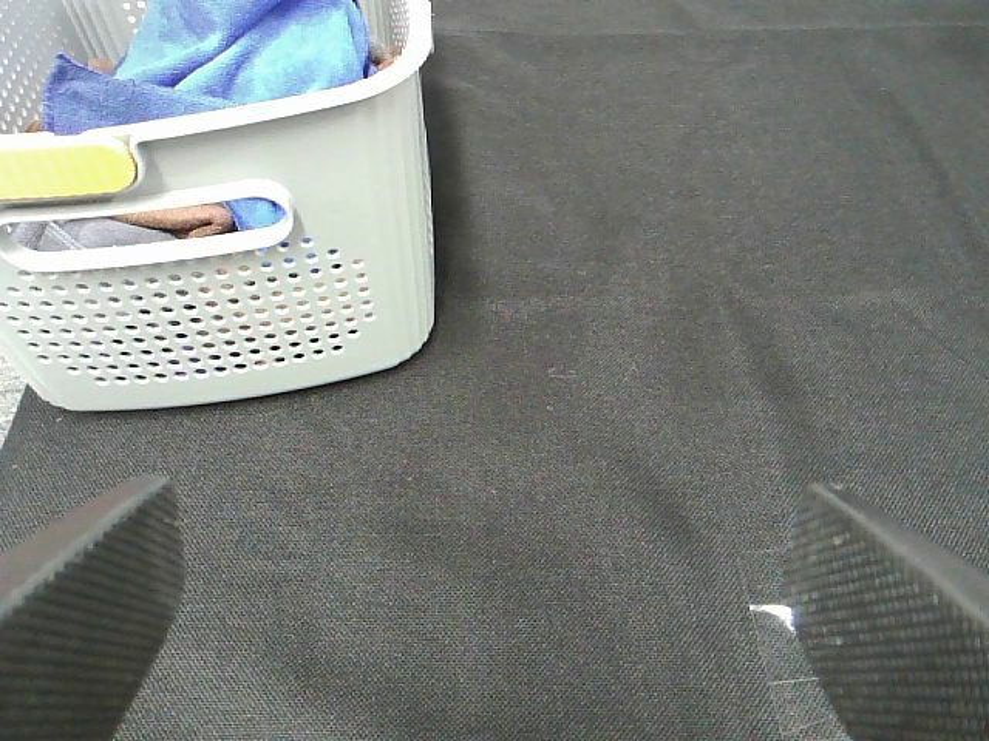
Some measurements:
Does the pale perforated basket at (234, 295) lie on the left-hand or right-hand side of the gripper? Reply in plain English. Easy: left.
Along the gripper's axis, how far is the pale perforated basket at (234, 295) ahead of the jaws? (in cm) Reply in plain English. 25 cm.
